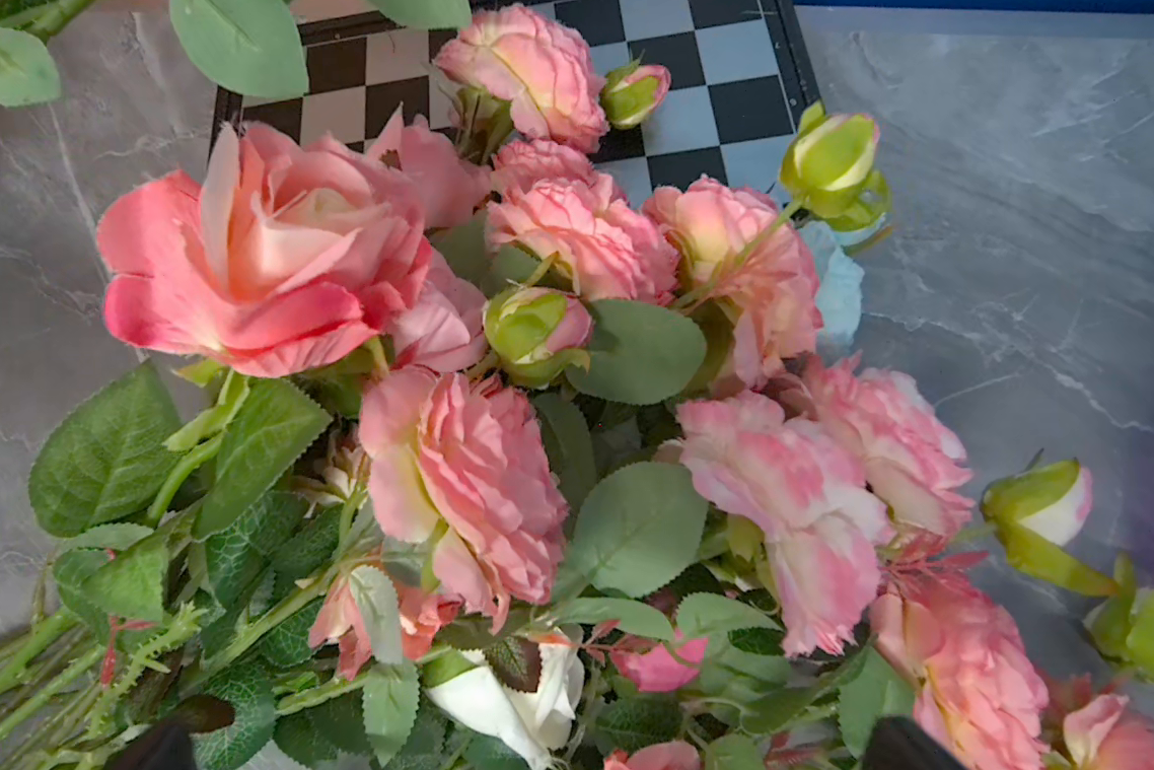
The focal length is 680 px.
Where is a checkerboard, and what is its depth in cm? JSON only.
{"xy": [695, 14], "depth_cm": 36.2}
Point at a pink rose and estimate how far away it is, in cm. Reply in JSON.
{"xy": [269, 268], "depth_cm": 15.3}
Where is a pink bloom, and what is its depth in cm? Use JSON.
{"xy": [769, 467], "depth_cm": 18.9}
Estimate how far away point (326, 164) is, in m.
0.169
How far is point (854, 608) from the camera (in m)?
0.181
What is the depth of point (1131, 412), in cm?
29.7
